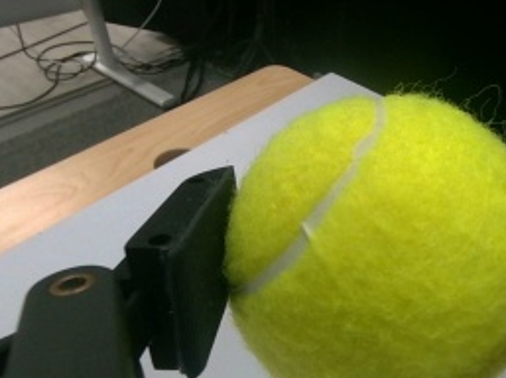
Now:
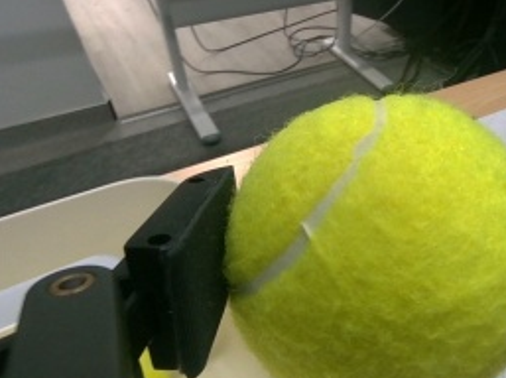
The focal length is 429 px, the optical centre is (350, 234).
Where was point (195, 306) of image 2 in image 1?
on the gripper
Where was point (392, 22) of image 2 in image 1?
[159, 29]
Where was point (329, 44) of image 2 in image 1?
[90, 61]
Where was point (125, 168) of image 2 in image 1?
out of view
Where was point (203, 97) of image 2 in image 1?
out of view
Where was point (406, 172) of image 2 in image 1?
moved
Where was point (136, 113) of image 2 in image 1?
out of view
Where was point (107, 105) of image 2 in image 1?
out of view
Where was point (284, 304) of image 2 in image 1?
moved
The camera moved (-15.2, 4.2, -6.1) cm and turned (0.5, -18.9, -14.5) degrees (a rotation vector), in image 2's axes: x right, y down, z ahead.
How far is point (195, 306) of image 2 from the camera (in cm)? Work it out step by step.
In image 1: it moves with the camera, so can't triangulate
Estimated depth ≈ 8.0 cm
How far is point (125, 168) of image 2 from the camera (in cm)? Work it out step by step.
In image 1: out of view, so can't triangulate
Estimated depth ≈ 144.5 cm
